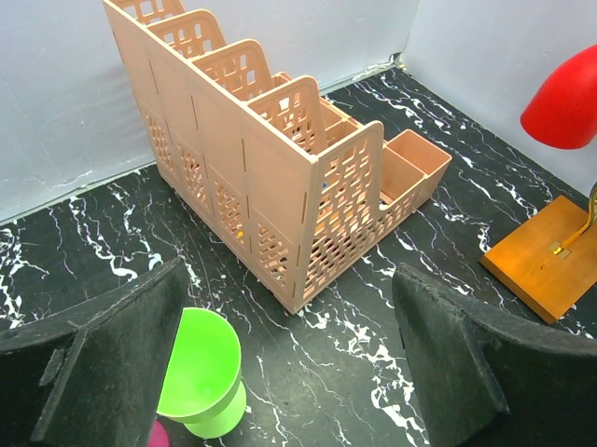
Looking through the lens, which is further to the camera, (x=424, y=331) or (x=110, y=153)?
(x=110, y=153)

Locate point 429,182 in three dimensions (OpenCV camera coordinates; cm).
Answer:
(20.1, -6.4, 53.2)

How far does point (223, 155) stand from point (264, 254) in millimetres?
127

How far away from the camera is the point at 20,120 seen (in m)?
0.484

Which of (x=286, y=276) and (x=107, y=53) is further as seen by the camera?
(x=107, y=53)

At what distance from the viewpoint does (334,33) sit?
0.710 m

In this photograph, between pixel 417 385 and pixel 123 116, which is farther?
pixel 123 116

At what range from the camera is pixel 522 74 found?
0.656m

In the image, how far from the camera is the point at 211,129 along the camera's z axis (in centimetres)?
35.2

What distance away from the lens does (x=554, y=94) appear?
41.4 cm

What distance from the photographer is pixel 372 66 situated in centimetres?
83.5

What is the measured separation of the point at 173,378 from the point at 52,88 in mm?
427

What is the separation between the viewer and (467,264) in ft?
1.748

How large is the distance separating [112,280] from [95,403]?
0.451 metres

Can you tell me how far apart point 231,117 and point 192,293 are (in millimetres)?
264

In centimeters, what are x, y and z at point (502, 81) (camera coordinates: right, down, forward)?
(40.4, -27.7, 69.3)

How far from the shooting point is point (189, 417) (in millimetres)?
256

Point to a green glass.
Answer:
[201,372]
